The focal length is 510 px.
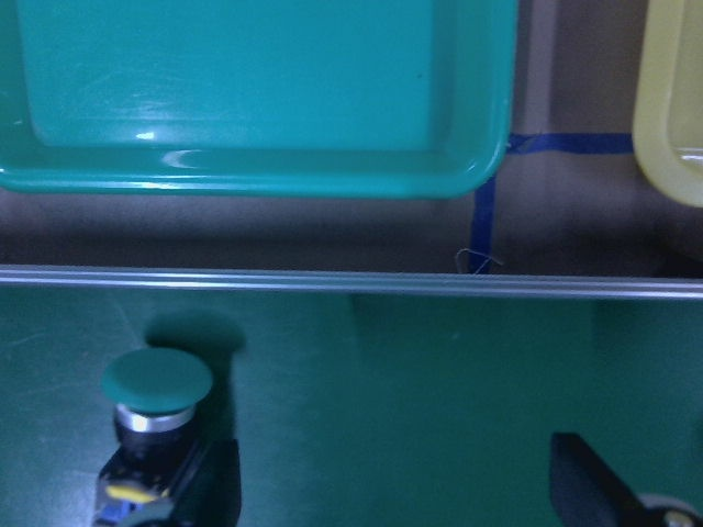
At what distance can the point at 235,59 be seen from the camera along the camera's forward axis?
24.3cm

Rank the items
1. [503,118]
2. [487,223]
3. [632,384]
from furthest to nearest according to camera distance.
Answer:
[487,223] > [503,118] > [632,384]

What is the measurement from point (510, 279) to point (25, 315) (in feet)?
0.641

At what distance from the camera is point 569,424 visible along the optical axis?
206 millimetres

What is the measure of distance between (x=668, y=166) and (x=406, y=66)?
4.86 inches

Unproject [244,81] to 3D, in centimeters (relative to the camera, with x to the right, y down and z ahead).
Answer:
(-5.2, -8.7, 24.5)

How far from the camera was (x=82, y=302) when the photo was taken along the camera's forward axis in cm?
20.3

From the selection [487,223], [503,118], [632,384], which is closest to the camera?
[632,384]

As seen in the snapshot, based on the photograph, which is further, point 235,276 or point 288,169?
point 288,169

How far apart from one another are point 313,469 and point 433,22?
207 mm

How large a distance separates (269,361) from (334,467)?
5.4cm

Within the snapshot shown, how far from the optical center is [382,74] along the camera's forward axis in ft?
0.793

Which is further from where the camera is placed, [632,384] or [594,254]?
[594,254]

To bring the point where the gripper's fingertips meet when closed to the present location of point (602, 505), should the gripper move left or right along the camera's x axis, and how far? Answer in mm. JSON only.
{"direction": "right", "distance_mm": 44}

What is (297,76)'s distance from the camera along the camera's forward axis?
0.243 m

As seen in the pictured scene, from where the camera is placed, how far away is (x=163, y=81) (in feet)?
0.809

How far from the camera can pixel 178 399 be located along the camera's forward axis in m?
0.206

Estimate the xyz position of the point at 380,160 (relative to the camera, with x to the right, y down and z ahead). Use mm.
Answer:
(13, -49, 243)

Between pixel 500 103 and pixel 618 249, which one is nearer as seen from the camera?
pixel 500 103

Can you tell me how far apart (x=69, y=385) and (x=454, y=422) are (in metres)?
0.160

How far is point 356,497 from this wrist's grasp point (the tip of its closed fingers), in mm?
74

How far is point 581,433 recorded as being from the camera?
20.7 centimetres

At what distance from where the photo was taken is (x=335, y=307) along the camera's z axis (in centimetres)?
19.9

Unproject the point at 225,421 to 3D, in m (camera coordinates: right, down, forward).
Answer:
(-0.054, 0.066, 0.214)

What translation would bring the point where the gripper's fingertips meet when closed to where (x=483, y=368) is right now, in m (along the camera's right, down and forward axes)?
(0.040, -0.016, 0.042)

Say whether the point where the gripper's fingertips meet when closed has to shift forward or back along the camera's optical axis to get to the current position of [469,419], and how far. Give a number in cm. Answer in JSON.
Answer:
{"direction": "forward", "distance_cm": 4.8}

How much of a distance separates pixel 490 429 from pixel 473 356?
0.033 metres
